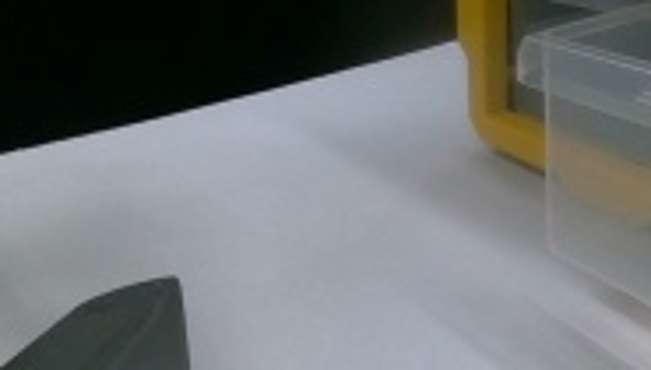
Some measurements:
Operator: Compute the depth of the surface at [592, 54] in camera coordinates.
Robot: It's roughly 21.6 cm from the lens.
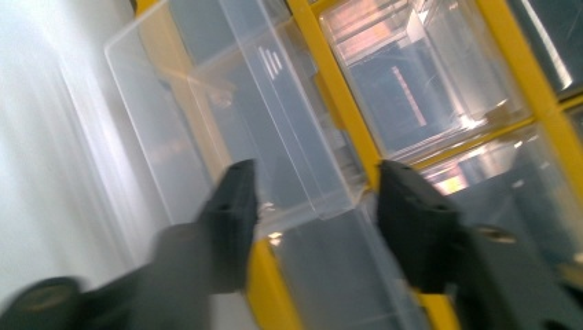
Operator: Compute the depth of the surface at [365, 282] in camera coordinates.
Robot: It's roughly 19.5 cm from the lens.
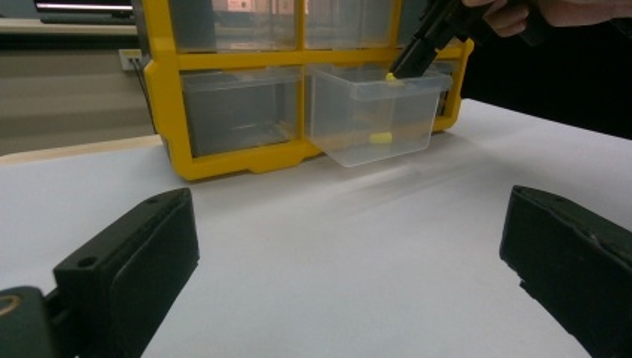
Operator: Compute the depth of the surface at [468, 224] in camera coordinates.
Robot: It's roughly 27.5 cm from the lens.
